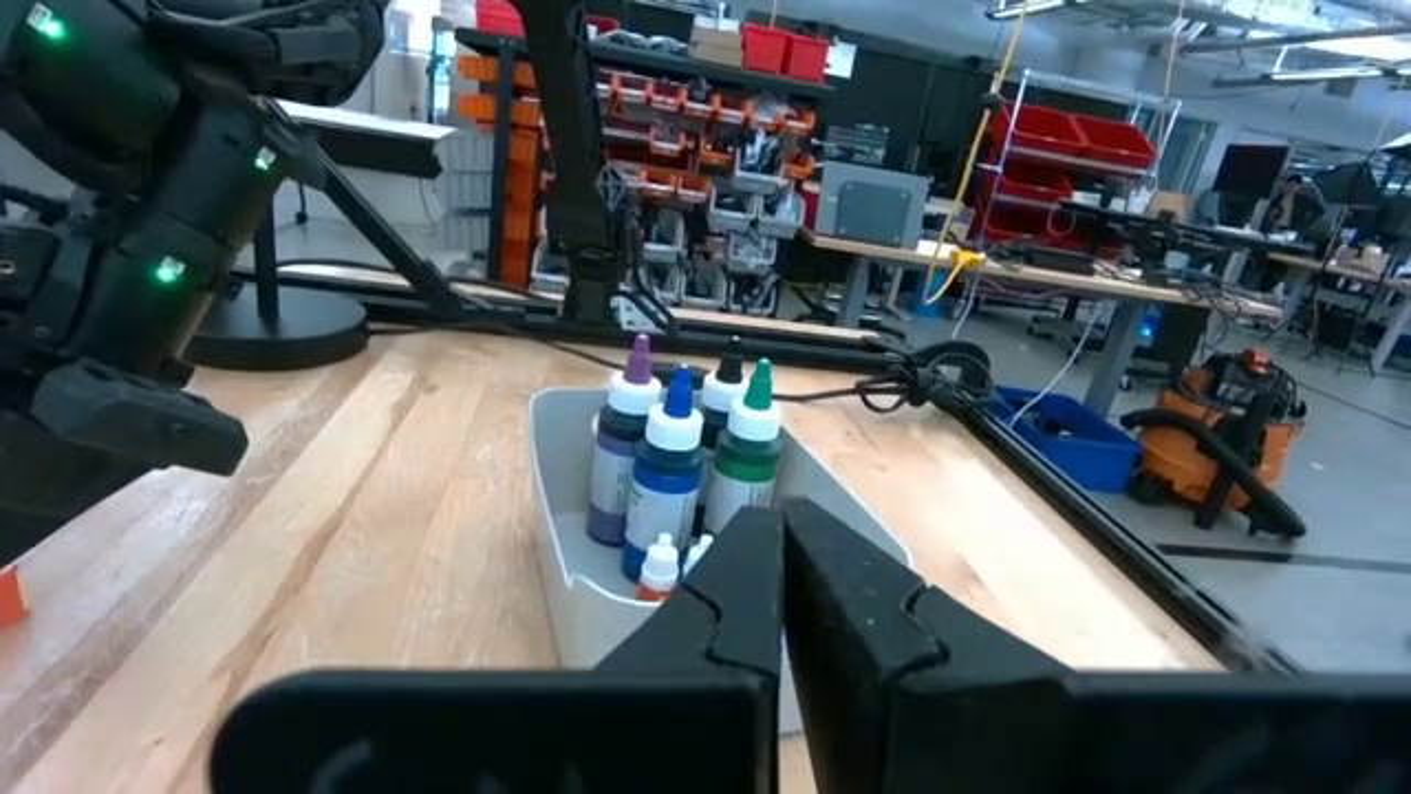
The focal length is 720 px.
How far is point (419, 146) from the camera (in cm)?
332.7
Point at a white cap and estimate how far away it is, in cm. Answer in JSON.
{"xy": [664, 559], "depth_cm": 32.6}
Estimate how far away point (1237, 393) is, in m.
2.33
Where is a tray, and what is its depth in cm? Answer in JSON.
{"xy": [596, 614], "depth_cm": 24.7}
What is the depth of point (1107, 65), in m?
4.47
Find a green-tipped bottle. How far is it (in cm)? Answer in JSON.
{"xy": [746, 448], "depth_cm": 36.6}
